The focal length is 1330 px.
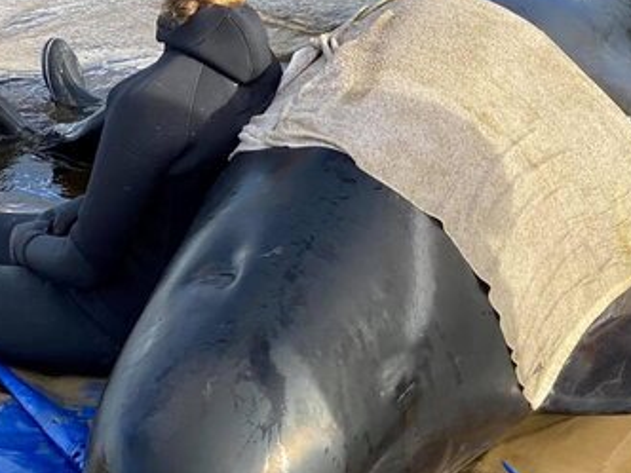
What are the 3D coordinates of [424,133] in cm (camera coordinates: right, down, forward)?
(32, -30, 391)

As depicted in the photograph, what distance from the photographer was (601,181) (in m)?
4.19

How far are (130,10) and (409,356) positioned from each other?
6.26 meters

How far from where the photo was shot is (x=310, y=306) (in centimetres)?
350

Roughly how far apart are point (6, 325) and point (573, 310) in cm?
202

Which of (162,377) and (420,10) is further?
(420,10)

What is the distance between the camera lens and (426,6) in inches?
172

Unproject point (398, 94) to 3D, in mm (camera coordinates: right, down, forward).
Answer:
(249, -428, 4006)

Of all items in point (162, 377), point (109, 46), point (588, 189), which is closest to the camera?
point (162, 377)

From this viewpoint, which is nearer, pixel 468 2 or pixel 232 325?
pixel 232 325

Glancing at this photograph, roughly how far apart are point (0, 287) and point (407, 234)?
68.3 inches

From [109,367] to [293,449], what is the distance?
1511 millimetres

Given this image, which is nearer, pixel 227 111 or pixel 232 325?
pixel 232 325

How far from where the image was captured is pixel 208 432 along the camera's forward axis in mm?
3219

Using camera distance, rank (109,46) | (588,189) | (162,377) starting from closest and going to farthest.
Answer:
(162,377) → (588,189) → (109,46)

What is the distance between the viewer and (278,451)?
3263 mm

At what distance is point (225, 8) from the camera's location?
13.6 feet

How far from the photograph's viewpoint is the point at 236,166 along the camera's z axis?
406 centimetres

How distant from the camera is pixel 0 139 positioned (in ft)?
23.4

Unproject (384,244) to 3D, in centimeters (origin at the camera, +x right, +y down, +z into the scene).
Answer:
(19, 2, 370)

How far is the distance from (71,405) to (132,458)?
1.44 meters

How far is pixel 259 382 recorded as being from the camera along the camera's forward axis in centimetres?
331

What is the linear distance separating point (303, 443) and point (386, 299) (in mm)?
518
